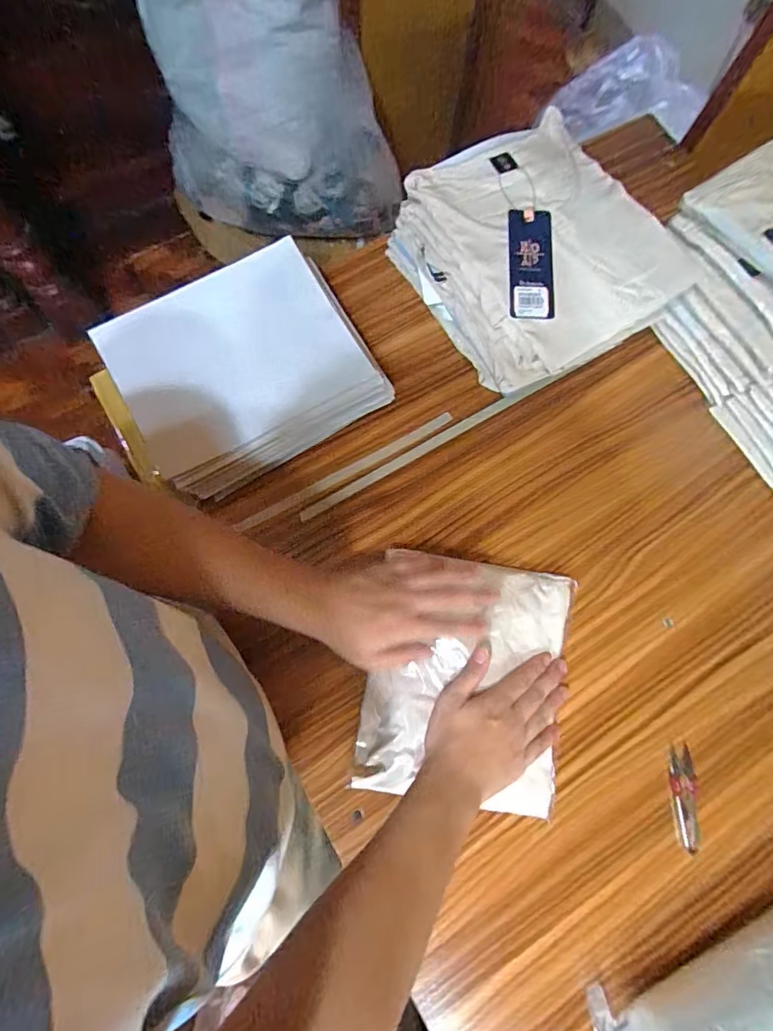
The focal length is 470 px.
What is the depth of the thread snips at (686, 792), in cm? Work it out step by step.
Edges: (683, 742), (690, 855)
True size ≈ 12.1 cm
Size in pixels = √((690 - 683)² + (855 - 742)²) = 113 px
Distance from the camera = focal length × true size / size in pixels = 470 × 12.1 / 113 = 50.3 cm
